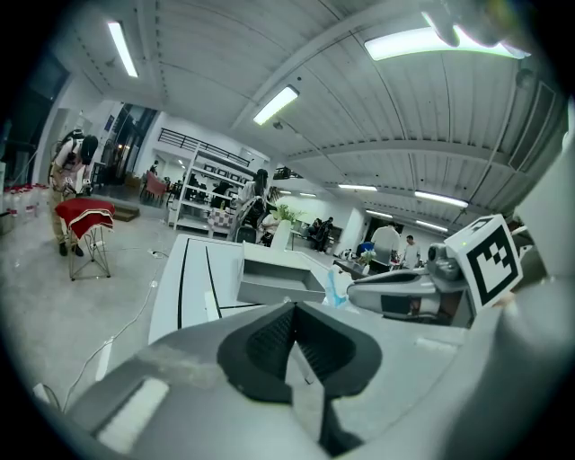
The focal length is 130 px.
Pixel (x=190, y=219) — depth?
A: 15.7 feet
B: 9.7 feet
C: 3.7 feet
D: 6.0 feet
B
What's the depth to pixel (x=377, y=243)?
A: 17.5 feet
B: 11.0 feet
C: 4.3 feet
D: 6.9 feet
D
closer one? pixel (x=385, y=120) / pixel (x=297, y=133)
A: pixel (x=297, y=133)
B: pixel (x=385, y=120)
B
